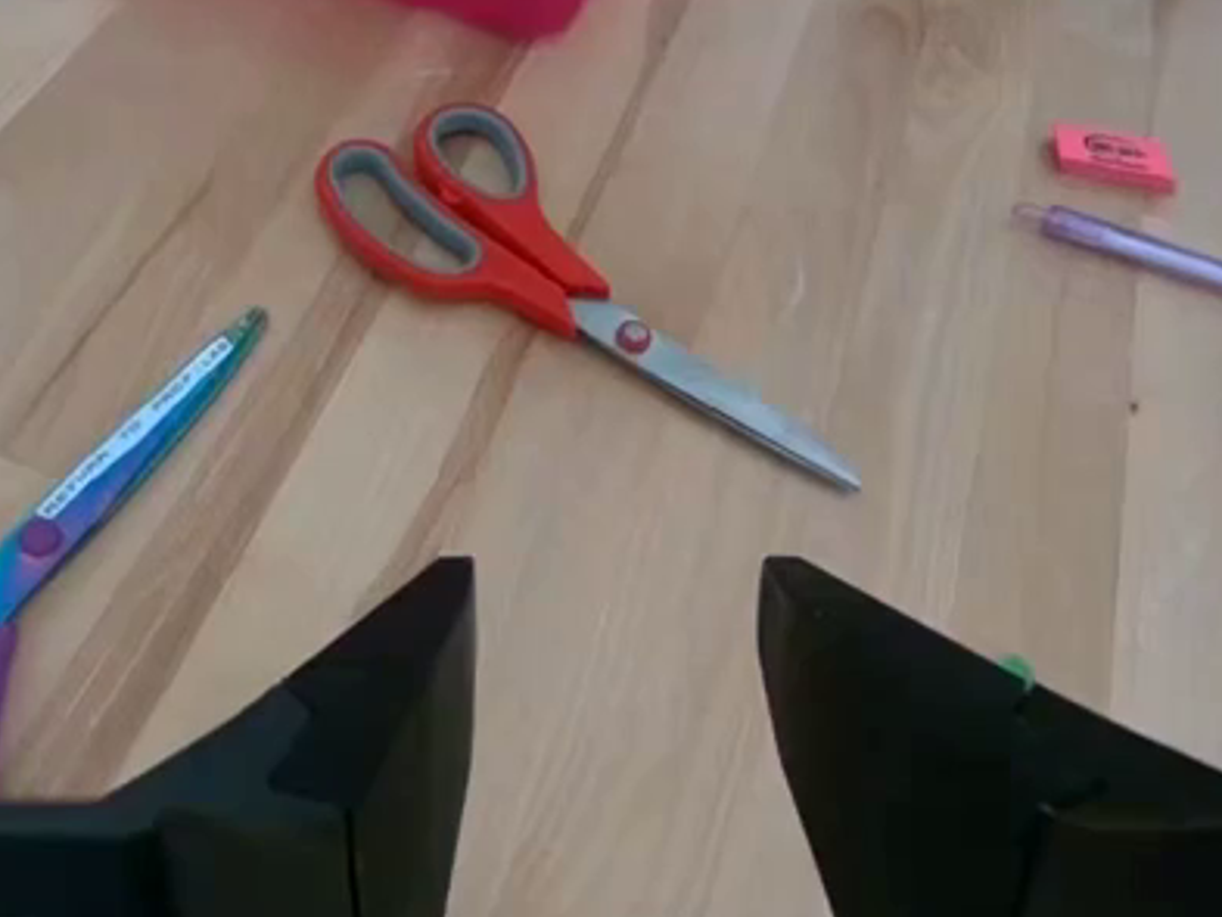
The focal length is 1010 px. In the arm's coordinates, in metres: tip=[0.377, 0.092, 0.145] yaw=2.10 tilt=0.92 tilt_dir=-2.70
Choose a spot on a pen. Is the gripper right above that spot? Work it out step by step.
Pen: at (1068, 225)
Where the gripper would land: (494, 835)
Offset right in the image: about 0.203 m
Offset up in the image: about 0.204 m
Image right, in the arm's axes = (cos(yaw), sin(yaw)) = (cos(2.10), sin(2.10)) = (-0.505, 0.863)
Image up, in the arm's axes = (-sin(yaw), cos(yaw)) = (-0.863, -0.505)
Move = offset right * image right + offset up * image up = 0.203 * (-0.505, 0.863) + 0.204 * (-0.863, -0.505) = (-0.279, 0.072) m
New position = tip + move = (0.377, 0.092) + (-0.279, 0.072) = (0.098, 0.164) m
Distance to move = sqrt((-0.279)^2 + 0.072^2) = 0.288 m
Lined up (within 0.02 m)? 0.288 >= 0.02, so no
